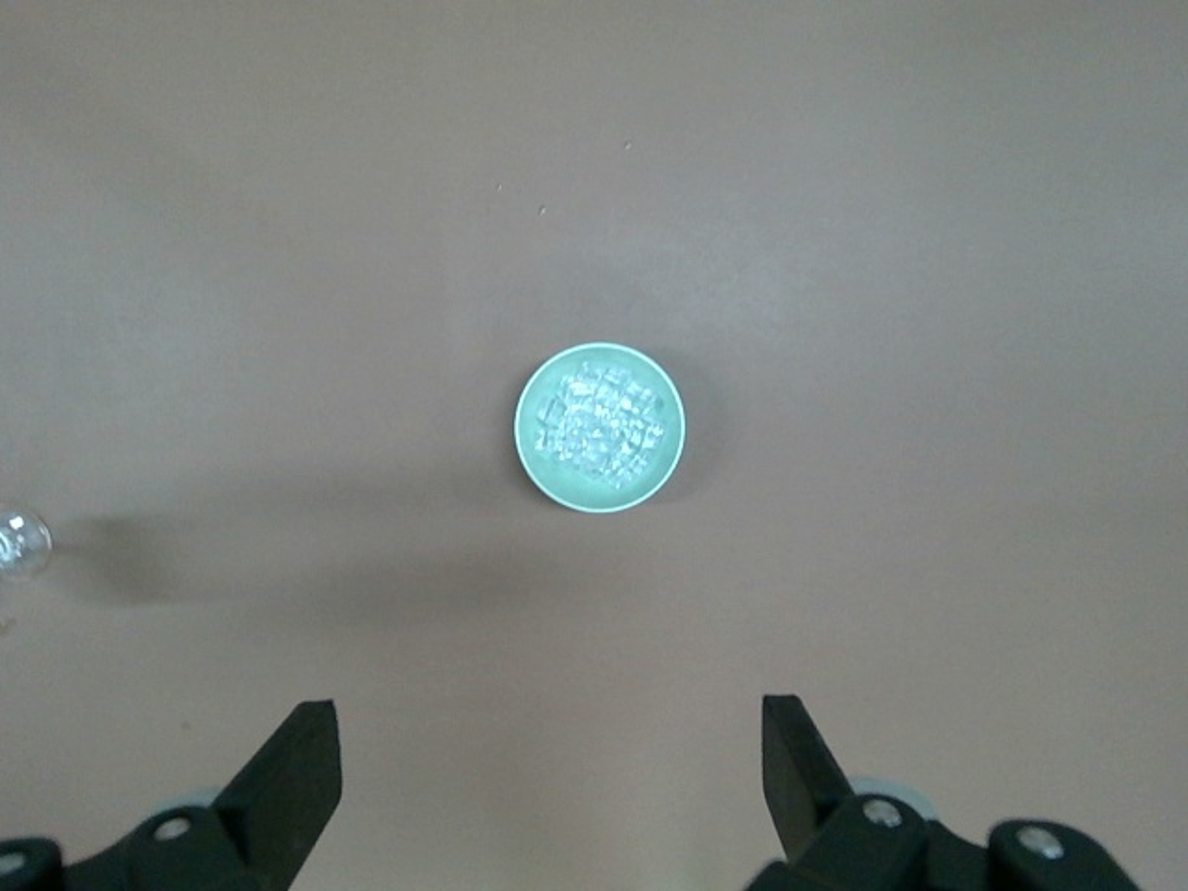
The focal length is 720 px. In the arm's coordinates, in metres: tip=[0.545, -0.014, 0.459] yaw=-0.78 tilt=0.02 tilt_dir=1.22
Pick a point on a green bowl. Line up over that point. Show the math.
Green bowl: pixel (576, 490)
Where the gripper would land: (583, 466)
Offset right in the image ≈ -0.006 m
Offset up in the image ≈ -0.020 m
Image right, in the arm's axes = (cos(yaw), sin(yaw)) = (cos(-0.78), sin(-0.78)) = (0.711, -0.703)
Image up, in the arm's axes = (-sin(yaw), cos(yaw)) = (0.703, 0.711)
Move = offset right * image right + offset up * image up = -0.006 * (0.711, -0.703) + (-0.020) * (0.703, 0.711) = (-0.018, -0.010) m
Target = tip + move = (0.545, -0.014) + (-0.018, -0.010) = (0.527, -0.024) m
Distance to move = sqrt((-0.018)^2 + (-0.010)^2) = 0.021 m
Already lined up (within 0.02 m)? 0.021 >= 0.02, so no
